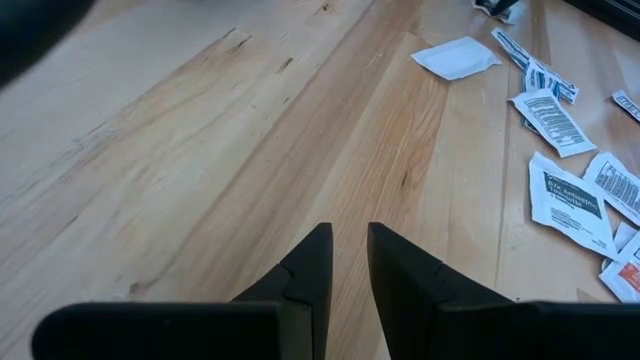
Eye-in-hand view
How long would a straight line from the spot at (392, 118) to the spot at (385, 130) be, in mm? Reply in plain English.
The spot at (392, 118) and the spot at (385, 130) sit about 12 mm from each other.
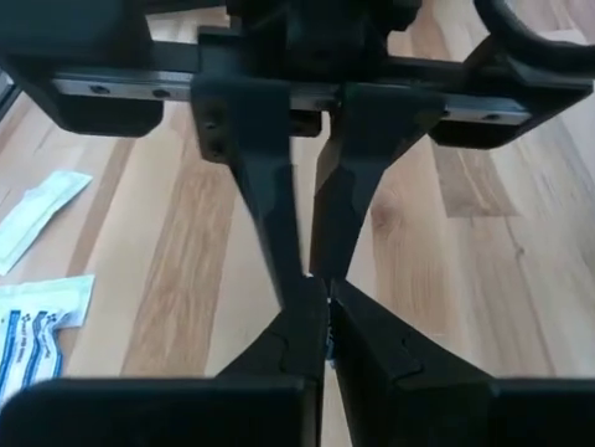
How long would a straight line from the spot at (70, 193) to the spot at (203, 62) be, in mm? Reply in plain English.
The spot at (70, 193) and the spot at (203, 62) sit about 205 mm from each other.
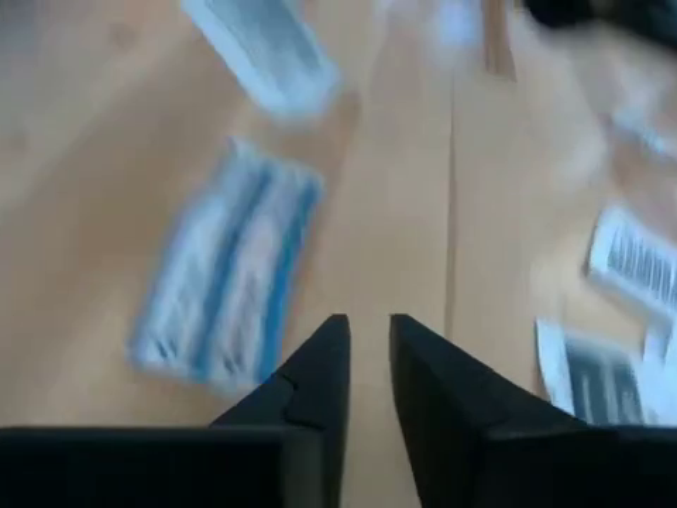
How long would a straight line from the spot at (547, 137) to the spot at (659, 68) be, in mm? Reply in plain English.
The spot at (547, 137) and the spot at (659, 68) sit about 258 mm from each other.
